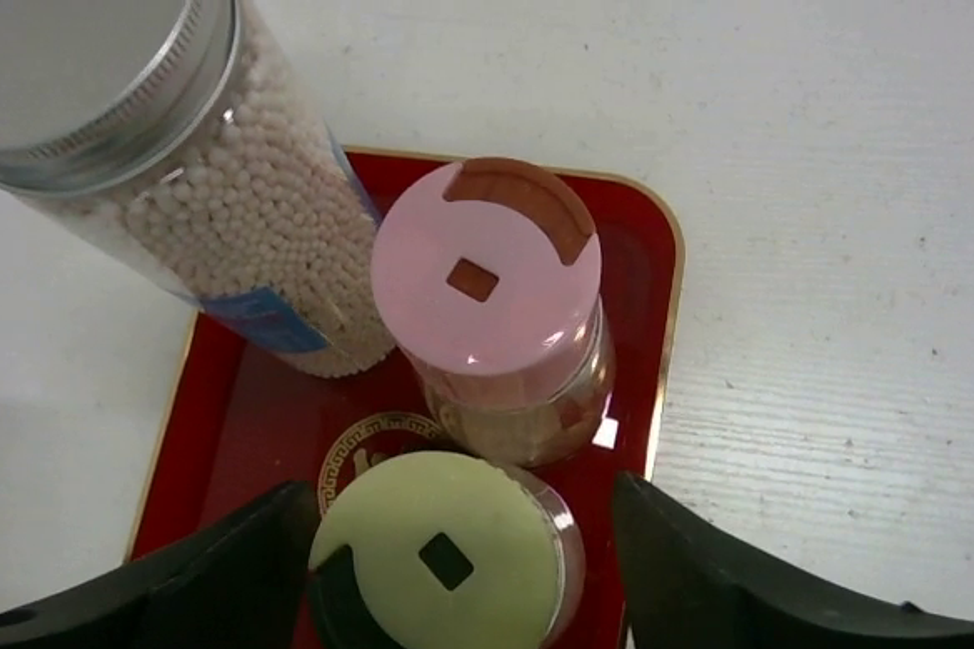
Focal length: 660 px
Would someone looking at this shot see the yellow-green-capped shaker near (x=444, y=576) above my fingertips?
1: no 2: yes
1: no
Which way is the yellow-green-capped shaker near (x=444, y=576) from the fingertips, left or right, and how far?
left: 0.2 centimeters
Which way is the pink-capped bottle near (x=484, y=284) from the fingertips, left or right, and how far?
right: 0.5 centimeters
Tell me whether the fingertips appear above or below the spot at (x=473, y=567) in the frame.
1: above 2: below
1: above
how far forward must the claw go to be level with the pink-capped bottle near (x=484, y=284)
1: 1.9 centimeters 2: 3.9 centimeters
1: 1.9 centimeters
